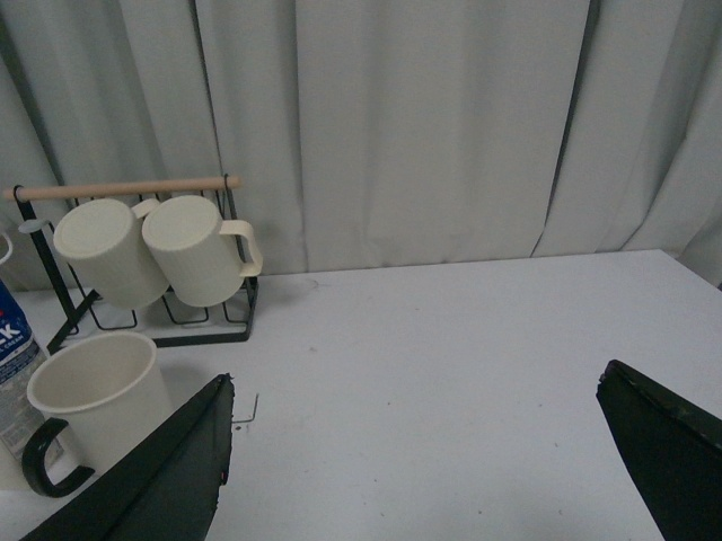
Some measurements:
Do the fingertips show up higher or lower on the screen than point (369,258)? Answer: Lower
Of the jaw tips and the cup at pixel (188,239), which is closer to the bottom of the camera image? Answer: The jaw tips
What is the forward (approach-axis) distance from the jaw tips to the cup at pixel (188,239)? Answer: 0.310 meters
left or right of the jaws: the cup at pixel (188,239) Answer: Left
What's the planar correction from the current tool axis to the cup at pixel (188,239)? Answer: 0.173 meters left and 0.114 meters down
